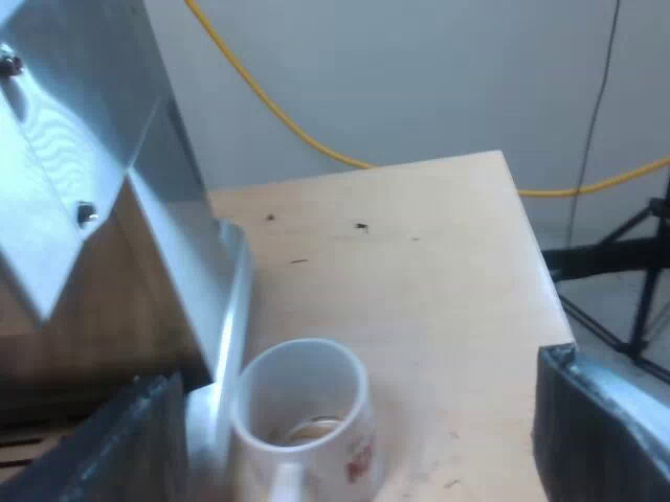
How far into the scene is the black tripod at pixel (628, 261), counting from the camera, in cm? It's 123.9 cm away.
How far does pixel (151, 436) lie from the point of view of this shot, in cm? The depth is 9.4 cm.
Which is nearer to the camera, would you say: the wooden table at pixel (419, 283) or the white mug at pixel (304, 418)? The nearer one is the white mug.
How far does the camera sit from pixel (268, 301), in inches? 22.4 in, roughly.
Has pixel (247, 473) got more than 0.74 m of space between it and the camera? No
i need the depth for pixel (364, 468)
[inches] 15.6 in or so.
